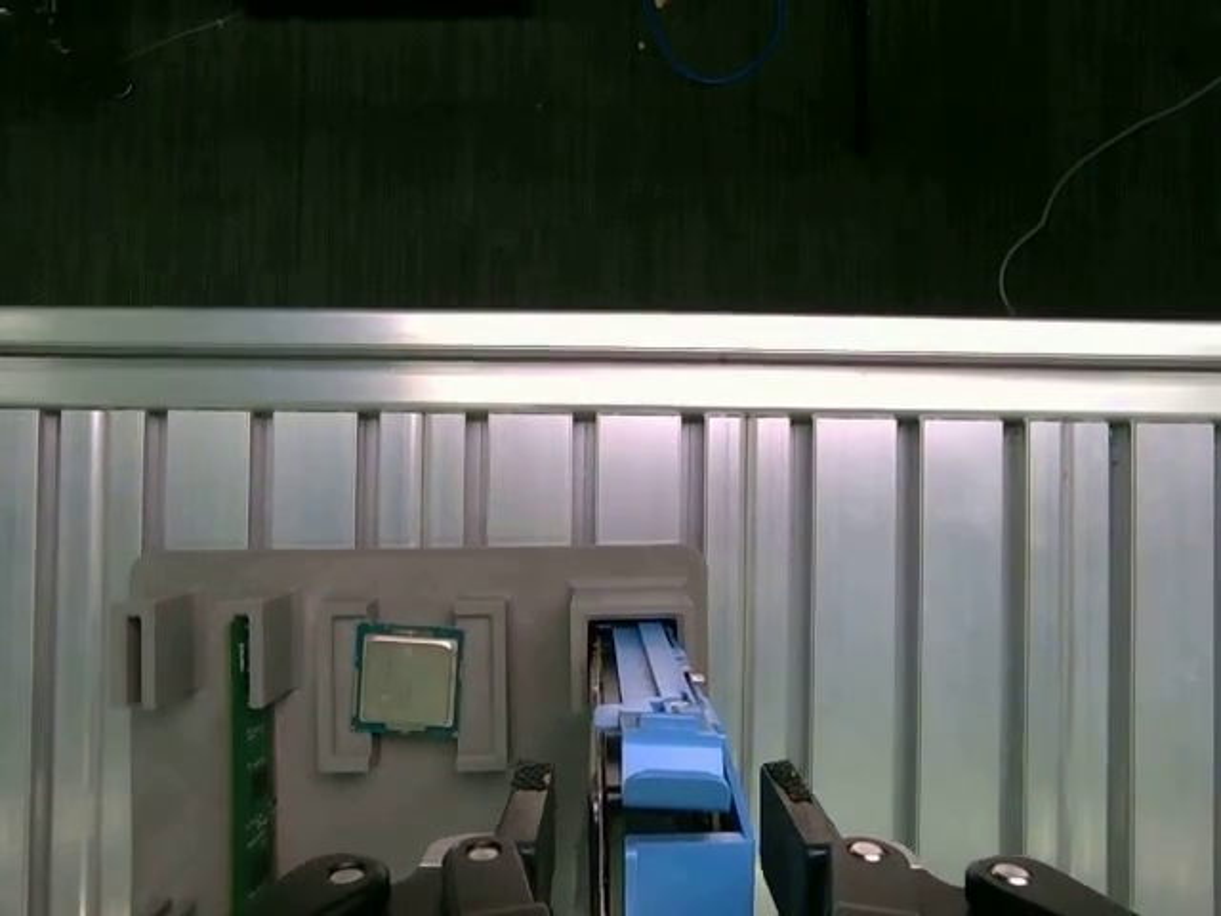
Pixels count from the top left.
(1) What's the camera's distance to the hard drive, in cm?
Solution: The range from the camera to the hard drive is 11.4 centimeters.
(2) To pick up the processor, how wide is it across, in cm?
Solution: The processor measures 3.7 centimeters across.
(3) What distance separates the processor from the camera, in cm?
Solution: In this image, the depth of the processor is roughly 25.3 centimeters.
